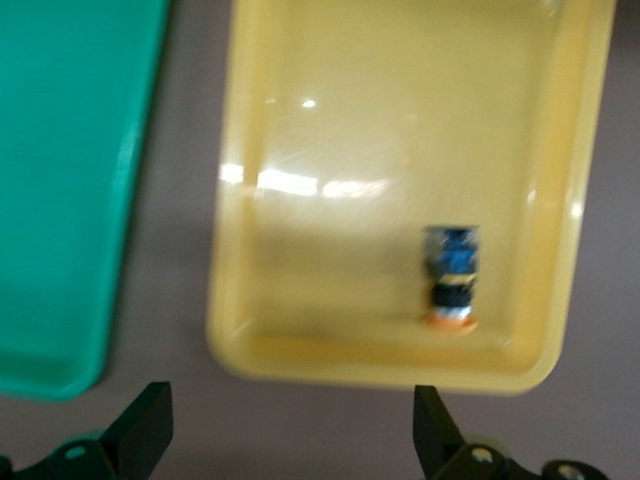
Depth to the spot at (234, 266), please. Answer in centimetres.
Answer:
30.0 centimetres.
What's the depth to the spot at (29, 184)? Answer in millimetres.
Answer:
305 millimetres.
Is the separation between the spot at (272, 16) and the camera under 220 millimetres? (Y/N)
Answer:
N.
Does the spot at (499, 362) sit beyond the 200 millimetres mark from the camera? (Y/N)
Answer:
Y.
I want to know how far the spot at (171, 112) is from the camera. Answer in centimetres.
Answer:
30.8 centimetres.
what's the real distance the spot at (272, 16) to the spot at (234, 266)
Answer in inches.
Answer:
7.3 inches.
